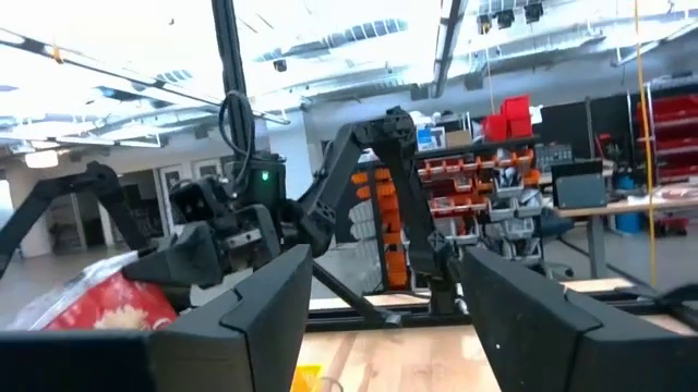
Give me the range from the camera to the spot at (440, 315).
2.2 ft
Tell me how much more distant the spot at (651, 36) is than the spot at (197, 183).
11.7 ft
Please tell me whether the spot at (122, 49) or the spot at (681, 250) is farther from the camera.
The spot at (122, 49)
I'd like to know the distance between the spot at (561, 100) and the spot at (197, 183).
16.3 ft
which is nearer, the spot at (553, 229) or the spot at (561, 100)
The spot at (553, 229)
How far do you reckon the spot at (440, 315) is from the spot at (651, 36)?
16.5 ft
So how far is the spot at (122, 49) from the spot at (681, 250)?
18.3 ft
